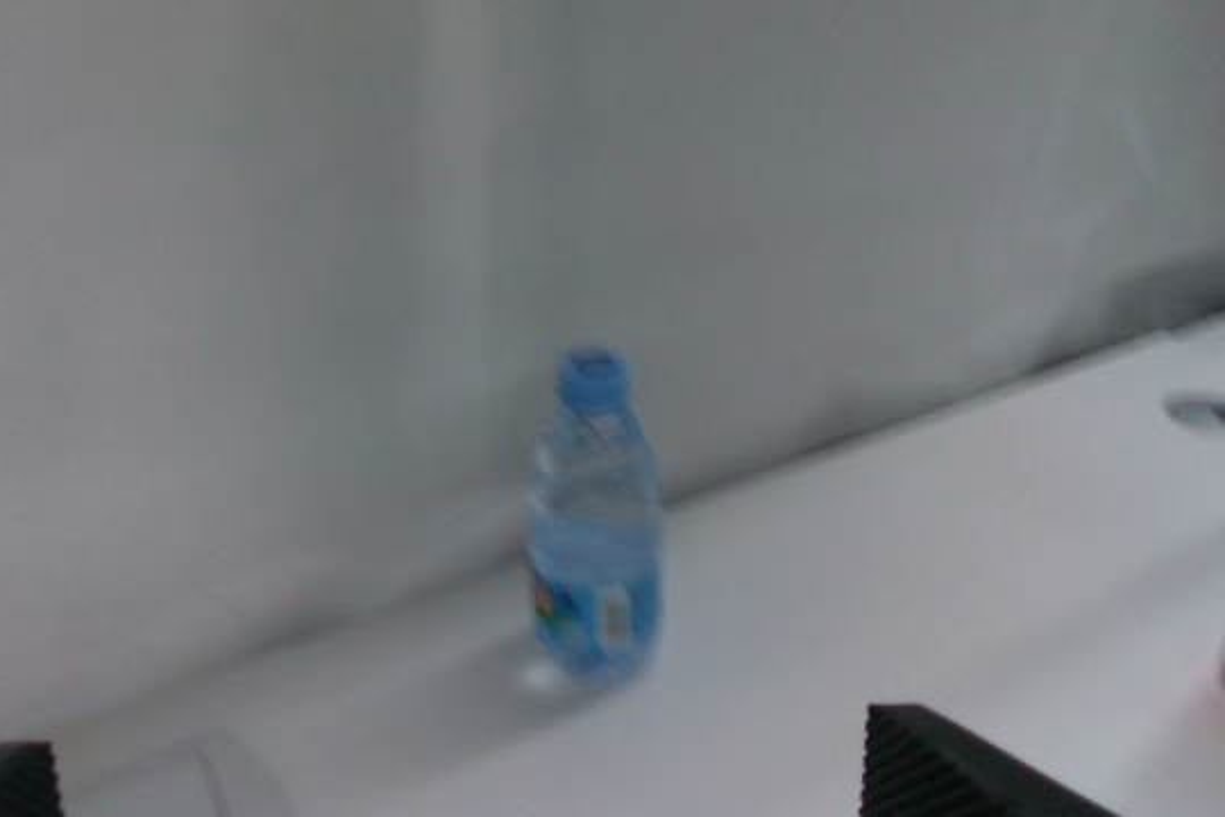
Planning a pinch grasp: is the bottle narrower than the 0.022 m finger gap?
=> no
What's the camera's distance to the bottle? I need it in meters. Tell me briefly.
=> Close to 0.421 m.
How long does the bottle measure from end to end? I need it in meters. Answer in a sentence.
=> It comes to about 0.144 m.
